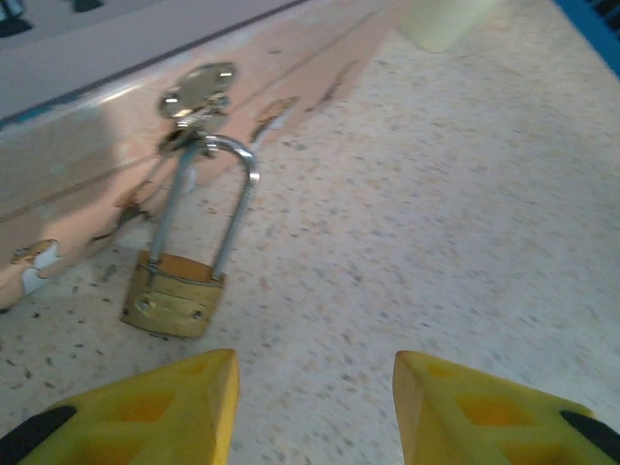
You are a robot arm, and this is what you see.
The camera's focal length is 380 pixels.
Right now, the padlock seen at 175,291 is 57 mm from the gripper tips.
